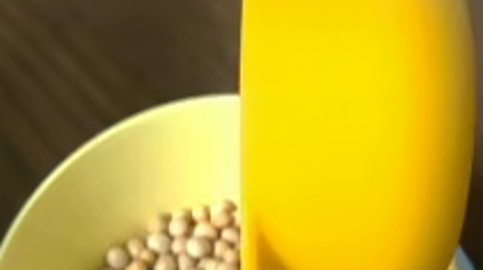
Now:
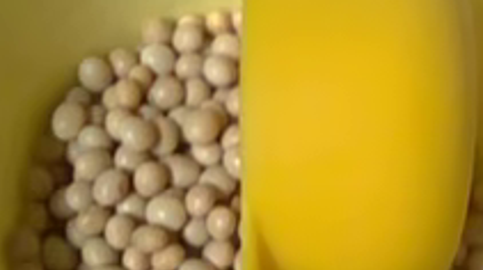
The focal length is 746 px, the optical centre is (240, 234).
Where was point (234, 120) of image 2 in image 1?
out of view
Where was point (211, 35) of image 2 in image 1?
[194, 223]
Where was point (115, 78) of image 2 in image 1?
[131, 260]
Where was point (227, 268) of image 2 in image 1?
out of view
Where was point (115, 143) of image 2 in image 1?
out of view
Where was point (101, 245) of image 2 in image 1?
out of view
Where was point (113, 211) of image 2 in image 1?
out of view
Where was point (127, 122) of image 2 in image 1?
out of view
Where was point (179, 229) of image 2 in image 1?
out of view
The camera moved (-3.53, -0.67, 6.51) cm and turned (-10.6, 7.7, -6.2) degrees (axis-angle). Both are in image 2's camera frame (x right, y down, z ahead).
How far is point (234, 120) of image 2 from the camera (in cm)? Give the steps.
Same point in image 1: out of view, so can't triangulate
Depth ≈ 15.1 cm
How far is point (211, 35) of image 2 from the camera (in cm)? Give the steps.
Same point in image 1: (194, 223)
Lens distortion: small
Without the rotation = (194, 223) rotated by (10.6, -7.7, 6.2) degrees = (99, 71)
Disparity in x = 99 - 211 = -112 px
Pixels from centre = 99 - 240 = -141 px
Depth = (focal length · move right - pixels from centre · move ahead) / disparity = (746 · (-3.53) - (-141) · 6.51) / (-112) = (-2633.38 - (-917.91)) / (-112) = -1715.47 / (-112) = 15.3 cm
